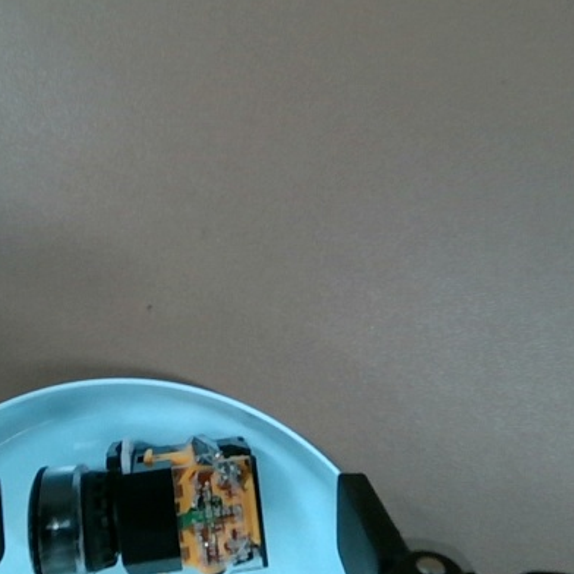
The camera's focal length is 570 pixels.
**Suppose the image is cut down the middle and the two halves trade places. Would the part of the pale blue saucer @ (85, 415) then sit in the right-hand half?**
yes

**For a person standing where the camera is and facing the same way, which hand, right or left, is farther from the orange switch @ (173, 508)?**
right

**Which way should the orange switch @ (173, 508) slide to get farther from the centre of the photo, right or left?**
left

